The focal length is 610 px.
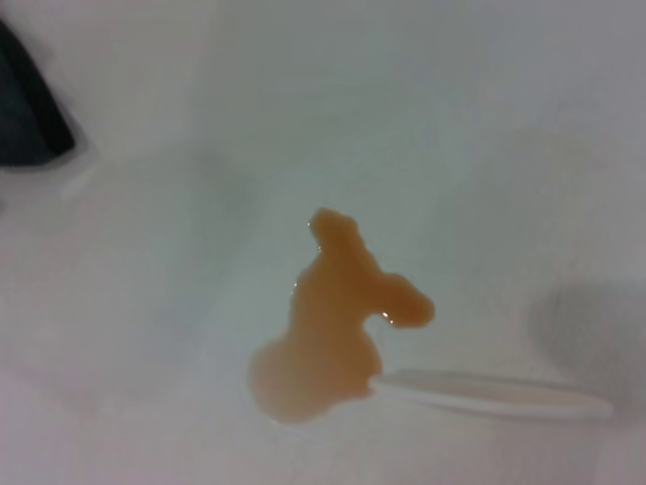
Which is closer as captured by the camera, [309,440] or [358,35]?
[309,440]

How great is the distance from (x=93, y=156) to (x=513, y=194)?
0.182 metres

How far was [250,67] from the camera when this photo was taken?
277 millimetres

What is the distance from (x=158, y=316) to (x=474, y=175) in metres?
0.143

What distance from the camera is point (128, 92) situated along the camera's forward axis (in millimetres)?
279

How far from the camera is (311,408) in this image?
0.237 m

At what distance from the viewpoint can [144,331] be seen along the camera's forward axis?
0.820ft

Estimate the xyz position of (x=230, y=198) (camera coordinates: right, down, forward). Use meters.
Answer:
(-0.043, -0.020, 0.262)

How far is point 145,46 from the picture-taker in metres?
0.285

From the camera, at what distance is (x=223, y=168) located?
26.6 centimetres

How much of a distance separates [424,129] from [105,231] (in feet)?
0.470

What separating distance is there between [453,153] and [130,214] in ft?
0.460

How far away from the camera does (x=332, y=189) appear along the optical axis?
0.848 feet

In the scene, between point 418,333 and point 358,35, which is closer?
point 418,333

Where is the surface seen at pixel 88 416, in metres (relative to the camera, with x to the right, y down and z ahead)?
(-0.095, 0.068, 0.243)

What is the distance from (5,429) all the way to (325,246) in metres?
0.147

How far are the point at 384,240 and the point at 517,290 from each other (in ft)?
0.183

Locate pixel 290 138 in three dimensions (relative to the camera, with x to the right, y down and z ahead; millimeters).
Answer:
(-17, -46, 266)

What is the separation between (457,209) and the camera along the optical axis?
0.252 metres

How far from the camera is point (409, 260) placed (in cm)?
24.8

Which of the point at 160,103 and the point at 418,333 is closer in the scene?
the point at 418,333
